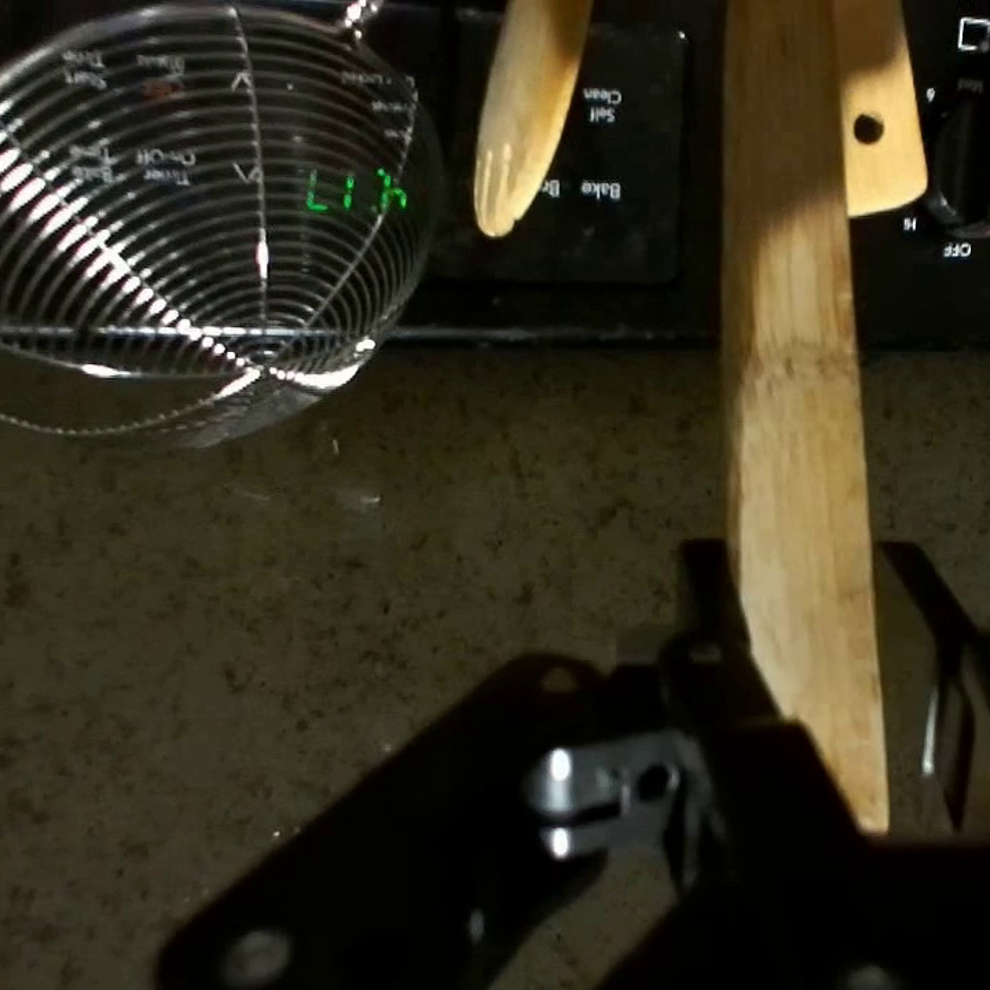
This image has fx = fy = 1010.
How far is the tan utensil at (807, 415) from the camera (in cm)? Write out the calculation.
True span ≈ 2.3 cm
Edges: (727, 421), (861, 412)
Span in the image = √((861 - 727)² + (421 - 412)²) = 134 px
Depth = focal length · true span / span in the image = 1010 · 2.3 / 134 = 17.3 cm
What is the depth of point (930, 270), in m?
0.42
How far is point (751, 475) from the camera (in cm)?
17.2
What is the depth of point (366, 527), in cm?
45.4
